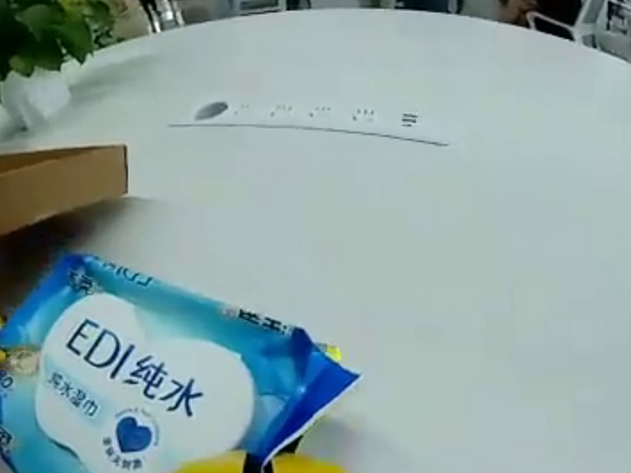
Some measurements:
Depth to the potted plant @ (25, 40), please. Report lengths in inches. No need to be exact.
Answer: 17 inches
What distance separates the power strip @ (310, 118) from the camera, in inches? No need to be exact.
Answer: 14 inches
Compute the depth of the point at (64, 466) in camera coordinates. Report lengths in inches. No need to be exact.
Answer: 4 inches
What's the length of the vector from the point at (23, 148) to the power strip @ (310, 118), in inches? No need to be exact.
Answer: 19 inches
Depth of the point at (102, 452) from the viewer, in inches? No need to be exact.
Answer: 4 inches
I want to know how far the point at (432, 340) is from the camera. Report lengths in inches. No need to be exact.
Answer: 7 inches
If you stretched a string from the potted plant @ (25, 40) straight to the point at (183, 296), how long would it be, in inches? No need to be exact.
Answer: 24 inches
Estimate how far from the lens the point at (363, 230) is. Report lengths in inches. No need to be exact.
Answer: 9 inches
